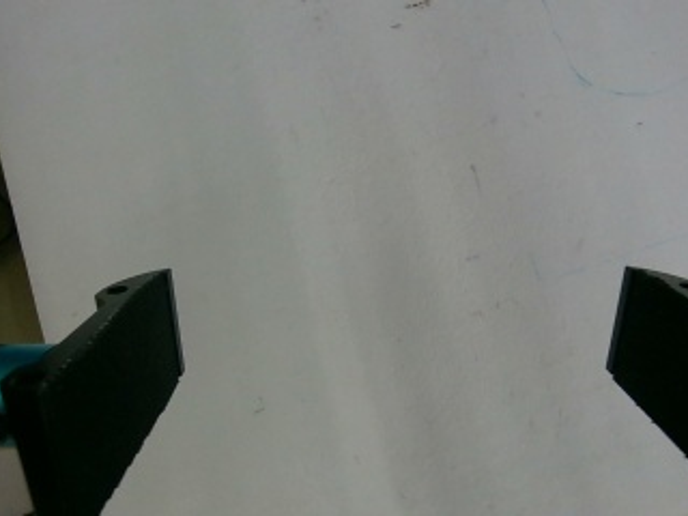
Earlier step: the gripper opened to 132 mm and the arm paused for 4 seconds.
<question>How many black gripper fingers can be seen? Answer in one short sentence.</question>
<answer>There are two black gripper fingers.</answer>
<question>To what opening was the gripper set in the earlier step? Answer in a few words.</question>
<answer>132 mm</answer>
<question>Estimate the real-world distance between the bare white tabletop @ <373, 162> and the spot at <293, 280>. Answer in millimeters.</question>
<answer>72mm</answer>
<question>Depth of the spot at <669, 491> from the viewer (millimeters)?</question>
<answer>217mm</answer>
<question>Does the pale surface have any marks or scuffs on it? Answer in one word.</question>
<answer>Yes</answer>
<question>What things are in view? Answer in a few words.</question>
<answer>Gripper fingers, a marked white surface, a teal part</answer>
